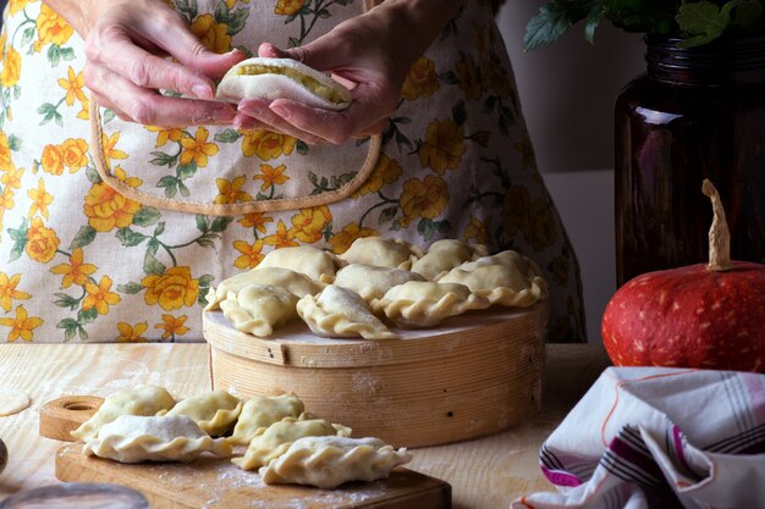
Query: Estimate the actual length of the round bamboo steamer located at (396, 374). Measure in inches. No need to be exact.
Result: 9 inches
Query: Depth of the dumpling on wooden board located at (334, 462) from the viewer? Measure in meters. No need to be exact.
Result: 1.27 meters
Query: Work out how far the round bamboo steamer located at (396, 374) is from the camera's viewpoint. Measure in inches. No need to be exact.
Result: 55 inches
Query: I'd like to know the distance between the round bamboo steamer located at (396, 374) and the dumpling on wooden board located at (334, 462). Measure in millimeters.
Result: 138 millimeters
